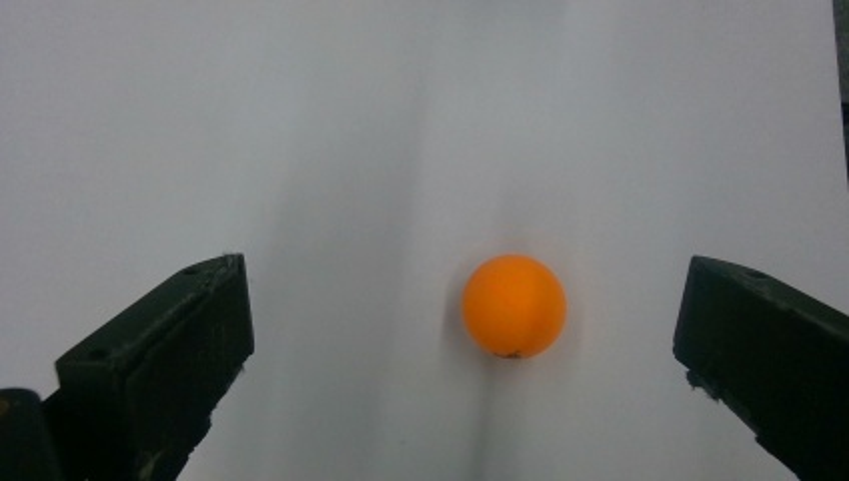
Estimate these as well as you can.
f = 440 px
### Edge to edge, how wide is the orange ball near <513, 295>? No need to be exact.
4 centimeters

### How far does the camera sit from the orange ball near <513, 295>? No need to be exact.
16 centimeters

